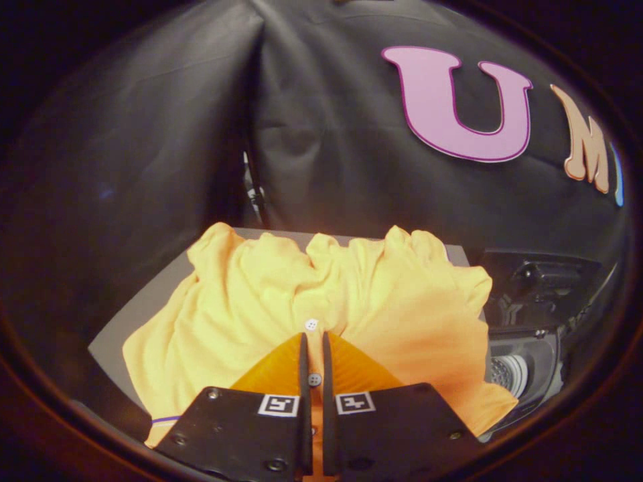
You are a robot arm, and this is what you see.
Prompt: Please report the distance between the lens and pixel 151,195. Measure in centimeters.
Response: 25

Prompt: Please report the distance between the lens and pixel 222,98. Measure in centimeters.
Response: 27

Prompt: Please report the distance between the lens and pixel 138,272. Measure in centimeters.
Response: 26

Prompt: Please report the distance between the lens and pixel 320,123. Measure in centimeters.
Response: 39

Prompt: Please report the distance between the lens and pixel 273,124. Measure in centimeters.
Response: 39

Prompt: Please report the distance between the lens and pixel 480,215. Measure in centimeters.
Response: 41

